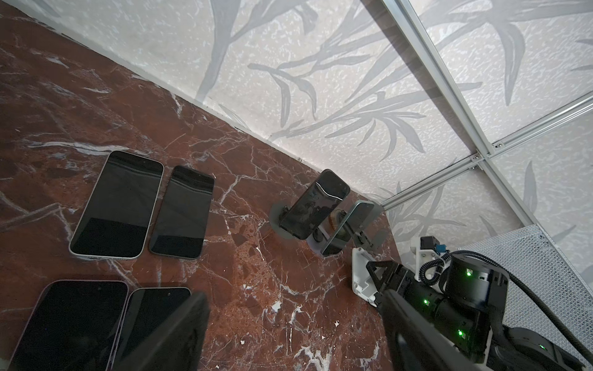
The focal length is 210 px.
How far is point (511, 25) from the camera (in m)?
0.43
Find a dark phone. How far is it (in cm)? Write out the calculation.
Position in the image: (328, 189)
Endpoints: (289, 232), (339, 178)
Apparent span = √((339 - 289)² + (232 - 178)²) = 74 px
Real span ≈ 14.4 cm
Distance = focal length · real span / apparent span = 210 · 14.4 / 74 = 40.9 cm
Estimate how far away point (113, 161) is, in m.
0.30
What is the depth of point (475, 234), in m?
0.67
